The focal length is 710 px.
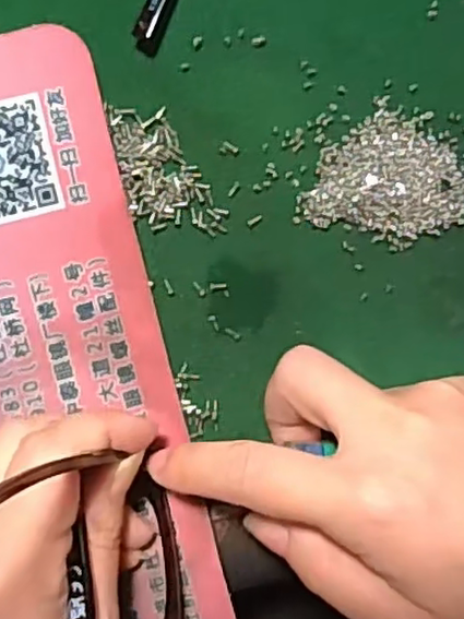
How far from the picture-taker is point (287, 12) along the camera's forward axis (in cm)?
23.6

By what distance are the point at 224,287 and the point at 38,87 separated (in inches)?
3.58

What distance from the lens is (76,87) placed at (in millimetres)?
226

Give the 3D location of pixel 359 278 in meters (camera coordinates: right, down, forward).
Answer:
(0.045, -0.011, 0.251)

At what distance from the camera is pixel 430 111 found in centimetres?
24.4

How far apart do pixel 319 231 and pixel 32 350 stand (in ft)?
0.35

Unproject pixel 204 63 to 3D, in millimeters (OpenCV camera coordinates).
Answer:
(-9, -83, 235)

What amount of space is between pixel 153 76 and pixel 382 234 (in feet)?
0.31

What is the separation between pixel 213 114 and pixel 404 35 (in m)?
0.07

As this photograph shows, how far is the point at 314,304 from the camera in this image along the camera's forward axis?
0.25 metres

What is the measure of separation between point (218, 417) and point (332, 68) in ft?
0.42

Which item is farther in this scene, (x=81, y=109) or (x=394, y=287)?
(x=394, y=287)

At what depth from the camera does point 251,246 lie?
0.25m

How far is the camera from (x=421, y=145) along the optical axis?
24.5 centimetres

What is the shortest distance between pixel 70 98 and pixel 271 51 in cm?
6.9

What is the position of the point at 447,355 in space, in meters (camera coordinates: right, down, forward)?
(0.076, 0.015, 0.258)

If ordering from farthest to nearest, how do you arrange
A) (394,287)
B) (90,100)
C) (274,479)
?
(394,287) > (90,100) > (274,479)

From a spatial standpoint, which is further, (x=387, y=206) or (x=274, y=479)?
(x=387, y=206)

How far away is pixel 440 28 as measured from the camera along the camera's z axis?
241mm

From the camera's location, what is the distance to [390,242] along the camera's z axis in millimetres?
250

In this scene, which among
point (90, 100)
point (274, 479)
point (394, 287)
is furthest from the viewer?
point (394, 287)

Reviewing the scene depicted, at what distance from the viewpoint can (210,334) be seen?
9.79 inches

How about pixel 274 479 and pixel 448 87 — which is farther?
pixel 448 87
